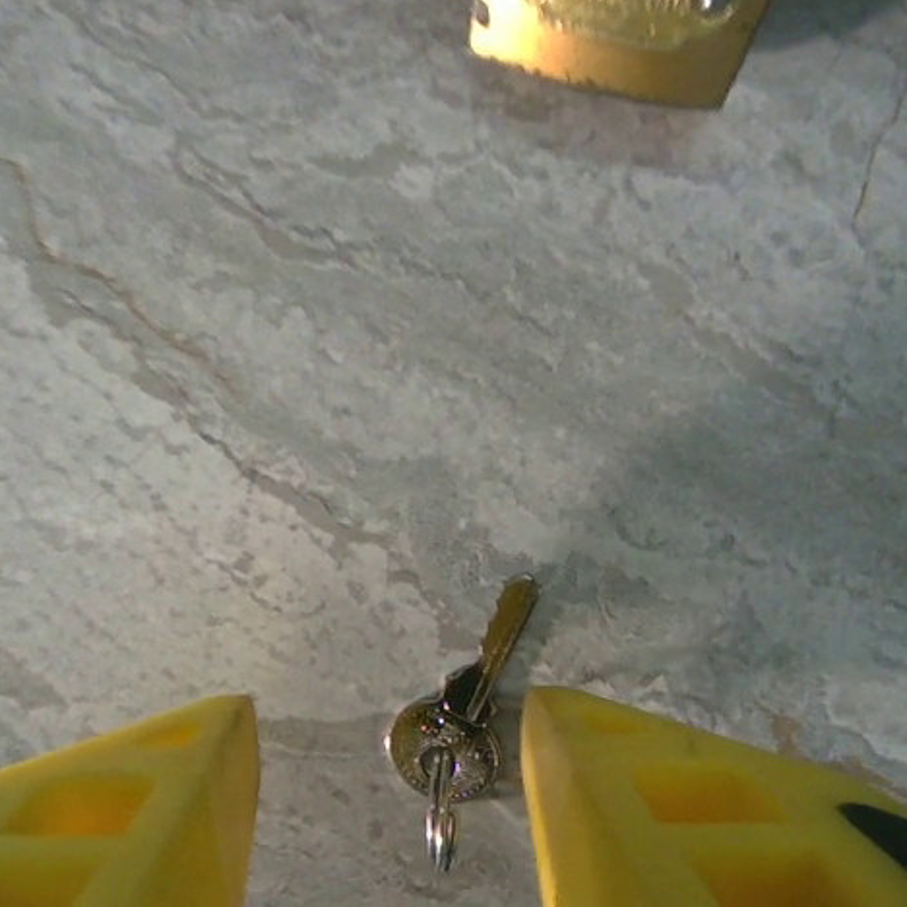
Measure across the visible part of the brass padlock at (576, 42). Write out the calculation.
Physical size ≈ 2.9 cm
Opposite edges: (469, 42), (750, 42)
Apparent size = 750 - 469 = 281 px
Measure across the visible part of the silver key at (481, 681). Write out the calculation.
Physical size ≈ 3.4 cm
Opposite edges: (422, 793), (534, 583)
Apparent size = √((534 - 422)² + (793 - 583)²) = 238 px
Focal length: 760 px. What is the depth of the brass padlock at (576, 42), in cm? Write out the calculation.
Depth = focal length · physical size / apparent size = 760 · 2.9 / 281 = 7.8 cm
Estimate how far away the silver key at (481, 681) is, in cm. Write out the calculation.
Depth = focal length · physical size / apparent size = 760 · 3.4 / 238 = 10.9 cm
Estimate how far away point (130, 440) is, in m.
0.10
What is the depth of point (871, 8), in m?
0.09
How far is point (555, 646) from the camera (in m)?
0.10
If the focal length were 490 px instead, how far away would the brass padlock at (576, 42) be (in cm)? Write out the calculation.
Depth = focal length · physical size / apparent size = 490 · 2.9 / 281 = 5.1 cm
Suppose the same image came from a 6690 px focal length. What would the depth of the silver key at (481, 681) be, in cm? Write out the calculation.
Depth = focal length · physical size / apparent size = 6690 · 3.4 / 238 = 95.6 cm
